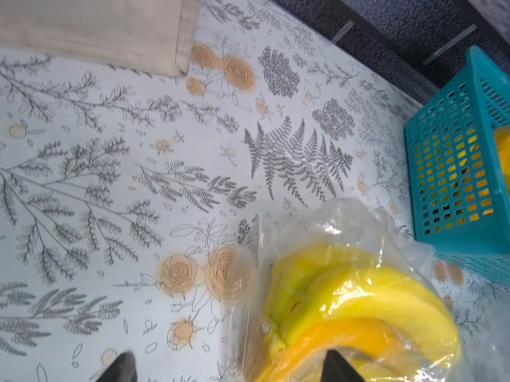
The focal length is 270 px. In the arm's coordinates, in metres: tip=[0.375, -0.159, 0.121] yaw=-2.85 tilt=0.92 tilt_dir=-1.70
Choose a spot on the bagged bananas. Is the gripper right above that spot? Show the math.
Bagged bananas: pixel (357, 305)
Where the gripper would land: (152, 340)
Error right in the picture ≈ 0.104 m
Error up in the picture ≈ 0.020 m
Picture right, in the arm's axes = (cos(yaw), sin(yaw)) = (cos(-2.85), sin(-2.85)) = (-0.958, -0.287)
Picture up, in the arm's axes = (-sin(yaw), cos(yaw)) = (0.287, -0.958)
Move = error right * picture right + error up * picture up = 0.104 * (-0.958, -0.287) + 0.020 * (0.287, -0.958) = (-0.094, -0.049) m
Goal = tip + move = (0.375, -0.159) + (-0.094, -0.049) = (0.281, -0.208) m
Length of the move = sqrt((-0.094)^2 + (-0.049)^2) = 0.106 m
Lined up (within 0.02 m)? 0.106 >= 0.02, so no
